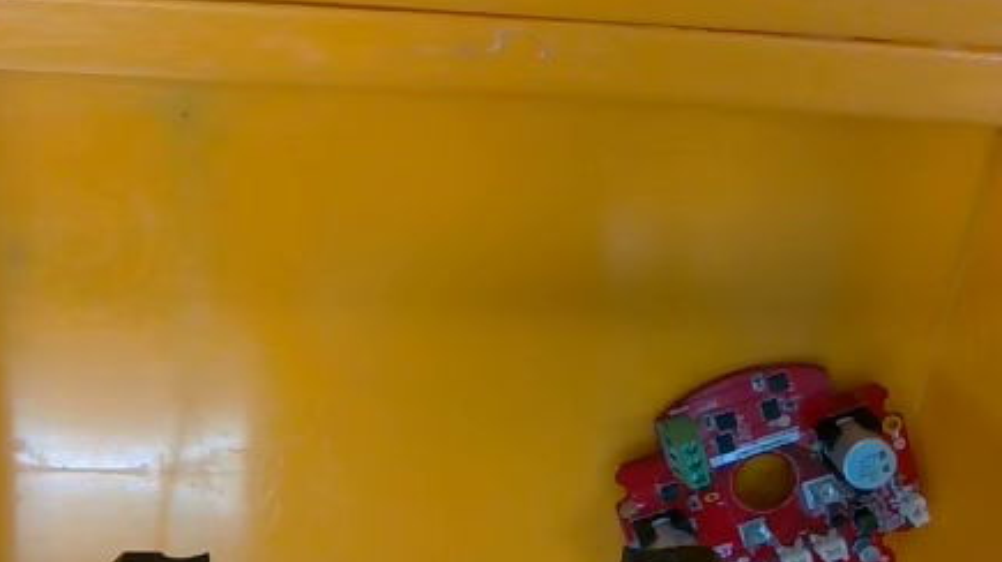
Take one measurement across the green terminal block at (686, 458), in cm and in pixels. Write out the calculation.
Physical size ≈ 2.1 cm
Edges: (675, 417), (694, 488)
Size in the image = √((694 - 675)² + (488 - 417)²) = 73 px
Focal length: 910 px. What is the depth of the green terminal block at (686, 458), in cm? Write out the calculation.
Distance from the camera = focal length · physical size / size in the image = 910 · 2.1 / 73 = 26.2 cm
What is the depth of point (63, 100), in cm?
23.1
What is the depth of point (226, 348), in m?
0.26
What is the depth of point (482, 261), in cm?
25.5
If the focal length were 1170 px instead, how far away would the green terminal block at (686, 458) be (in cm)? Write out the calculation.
Distance from the camera = focal length · physical size / size in the image = 1170 · 2.1 / 73 = 33.7 cm
